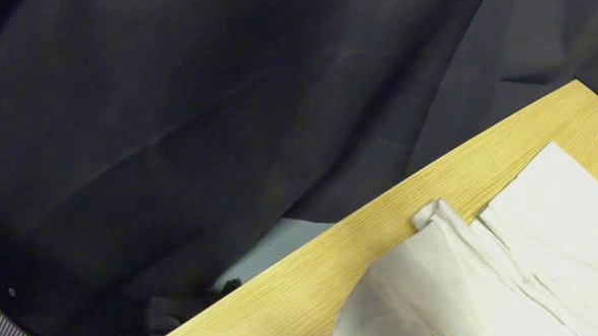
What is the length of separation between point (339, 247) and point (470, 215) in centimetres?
13.7

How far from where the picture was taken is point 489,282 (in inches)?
9.12

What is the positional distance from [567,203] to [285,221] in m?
0.857

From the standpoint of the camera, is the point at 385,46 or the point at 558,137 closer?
the point at 558,137

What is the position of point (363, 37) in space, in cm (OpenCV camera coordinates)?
(8.8, -24.9, 50.2)

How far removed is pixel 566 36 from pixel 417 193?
44.9 cm

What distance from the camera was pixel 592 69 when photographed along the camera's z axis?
41.2 centimetres

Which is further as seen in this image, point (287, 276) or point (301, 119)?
point (301, 119)

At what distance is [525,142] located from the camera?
34.9 centimetres

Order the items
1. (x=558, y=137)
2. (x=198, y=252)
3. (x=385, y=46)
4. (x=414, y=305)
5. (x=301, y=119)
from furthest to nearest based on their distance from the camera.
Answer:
(x=198, y=252) → (x=301, y=119) → (x=385, y=46) → (x=558, y=137) → (x=414, y=305)

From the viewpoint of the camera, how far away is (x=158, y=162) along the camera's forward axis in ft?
1.796

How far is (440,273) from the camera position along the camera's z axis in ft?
0.795

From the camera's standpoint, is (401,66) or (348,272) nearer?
(348,272)

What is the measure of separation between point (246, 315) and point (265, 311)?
0.059 feet

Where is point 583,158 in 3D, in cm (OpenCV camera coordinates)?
(39.0, -3.1, 32.6)

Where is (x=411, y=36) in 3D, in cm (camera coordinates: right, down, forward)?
(17.3, -26.9, 50.9)

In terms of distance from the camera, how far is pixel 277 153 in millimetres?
681

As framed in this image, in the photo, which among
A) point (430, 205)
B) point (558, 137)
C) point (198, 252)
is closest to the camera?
point (430, 205)

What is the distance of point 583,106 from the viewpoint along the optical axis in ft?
1.320

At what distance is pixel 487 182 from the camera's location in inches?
12.21

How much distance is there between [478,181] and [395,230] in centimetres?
12.0

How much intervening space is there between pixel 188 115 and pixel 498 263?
19.70 inches

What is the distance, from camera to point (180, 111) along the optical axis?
50.1 cm
